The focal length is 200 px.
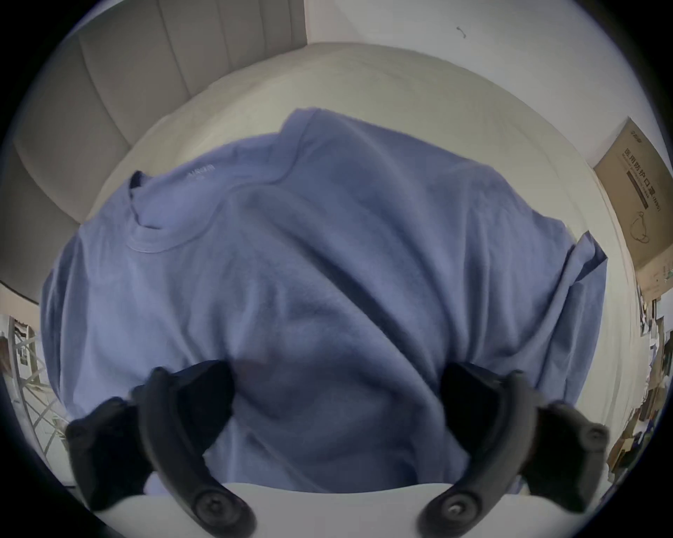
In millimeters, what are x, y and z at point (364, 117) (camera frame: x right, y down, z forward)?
(22, -124, 129)

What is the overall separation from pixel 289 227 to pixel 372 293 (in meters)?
0.047

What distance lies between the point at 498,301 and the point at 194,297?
155mm

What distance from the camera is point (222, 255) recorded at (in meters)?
0.089

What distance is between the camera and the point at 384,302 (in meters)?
0.079

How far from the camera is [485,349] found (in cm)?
7.7

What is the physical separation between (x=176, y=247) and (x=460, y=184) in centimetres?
16.8

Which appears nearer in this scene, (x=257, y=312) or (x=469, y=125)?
(x=257, y=312)

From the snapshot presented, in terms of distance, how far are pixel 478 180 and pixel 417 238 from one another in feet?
0.236

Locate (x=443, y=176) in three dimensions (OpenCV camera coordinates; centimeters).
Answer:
(6.2, -5.5, 9.7)

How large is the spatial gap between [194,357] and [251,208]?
80 millimetres

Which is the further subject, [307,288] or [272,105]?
[272,105]

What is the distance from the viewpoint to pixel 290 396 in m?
0.073

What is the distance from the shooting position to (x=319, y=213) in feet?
0.291

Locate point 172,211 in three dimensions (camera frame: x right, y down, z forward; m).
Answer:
(-0.102, -0.037, 0.093)

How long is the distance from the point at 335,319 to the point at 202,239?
3.21 inches

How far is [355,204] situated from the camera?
91 mm

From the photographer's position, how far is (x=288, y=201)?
0.298ft

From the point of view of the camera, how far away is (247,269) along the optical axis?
0.281 ft

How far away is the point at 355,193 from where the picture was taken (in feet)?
0.300
